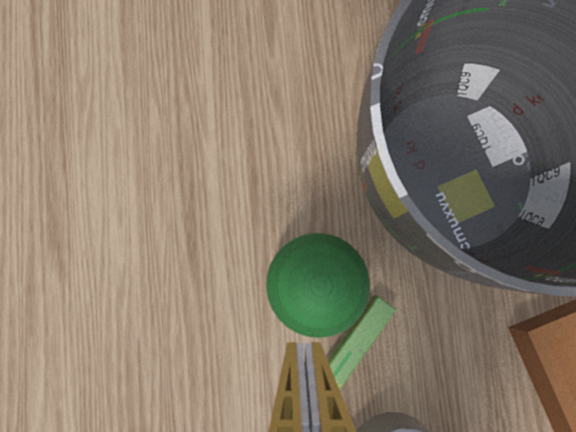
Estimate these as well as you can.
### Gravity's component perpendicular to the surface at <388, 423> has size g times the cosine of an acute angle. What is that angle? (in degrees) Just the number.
90

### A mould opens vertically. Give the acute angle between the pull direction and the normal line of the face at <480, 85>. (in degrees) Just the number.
68

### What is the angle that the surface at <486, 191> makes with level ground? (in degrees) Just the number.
0

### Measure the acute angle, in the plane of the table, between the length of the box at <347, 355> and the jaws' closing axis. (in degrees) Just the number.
53

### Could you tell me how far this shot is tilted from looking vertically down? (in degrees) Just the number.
7

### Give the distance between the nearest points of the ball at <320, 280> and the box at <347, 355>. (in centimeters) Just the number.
0.7

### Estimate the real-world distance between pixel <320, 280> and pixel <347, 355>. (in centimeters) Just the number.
6.2

